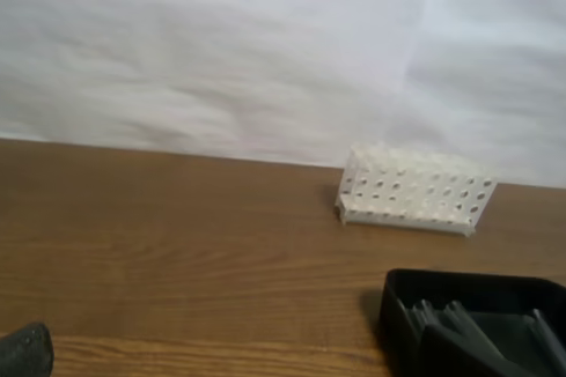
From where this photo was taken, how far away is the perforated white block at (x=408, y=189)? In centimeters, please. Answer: roughly 46.6cm
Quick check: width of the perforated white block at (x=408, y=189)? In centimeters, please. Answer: roughly 9.7cm
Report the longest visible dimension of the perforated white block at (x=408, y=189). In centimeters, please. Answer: roughly 19.0cm
